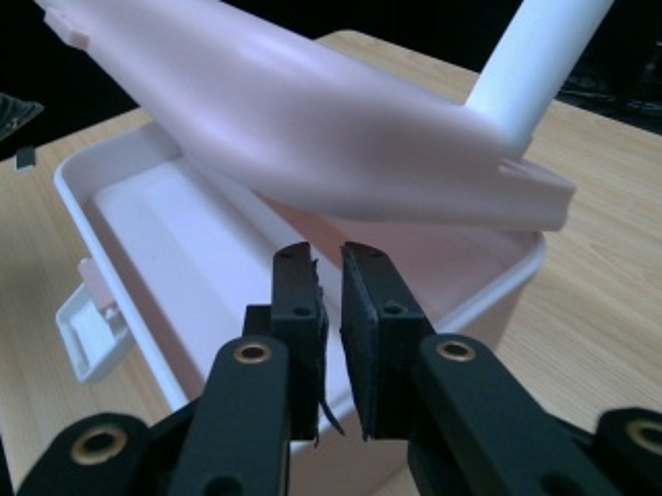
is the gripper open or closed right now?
it's nearly closed, with just a narrow gap between the fingers.
Need the farther of the box located at column 131, row 238 and the spot at pixel column 648, row 395 from the camera.
the spot at pixel column 648, row 395
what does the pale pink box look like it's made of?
it looks like it's made of plastic.
Is it the case that the lid located at column 307, row 114 is closer to the camera than the spot at pixel column 466, row 319? (yes/no)
yes
The spot at pixel column 613, row 60 — depth, in cm?
177.3 cm
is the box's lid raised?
yes, the lid is lifted up so you can see inside the box.
How far off is the box located at column 131, row 238 from the lid located at column 307, row 114, in cm?
16.7 cm
